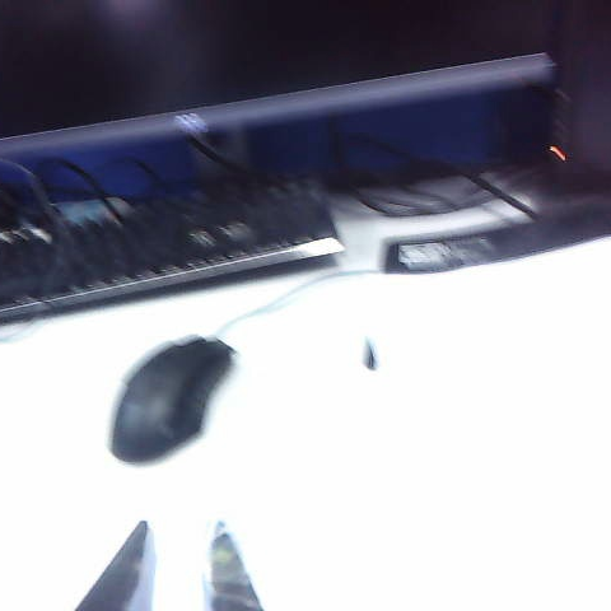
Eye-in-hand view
TCP to the black mouse at column 171, row 395 along tool axis	22.2 cm
